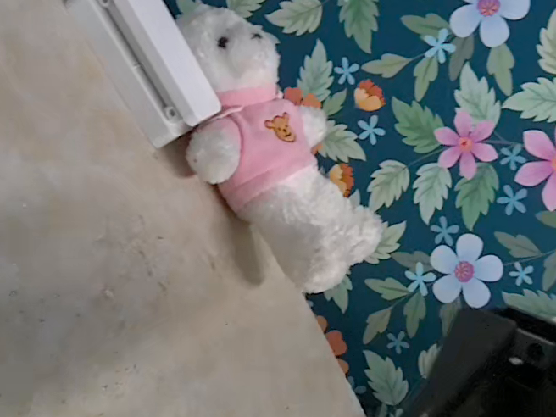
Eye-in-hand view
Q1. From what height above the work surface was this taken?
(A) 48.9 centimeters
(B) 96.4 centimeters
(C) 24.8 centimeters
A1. (C)

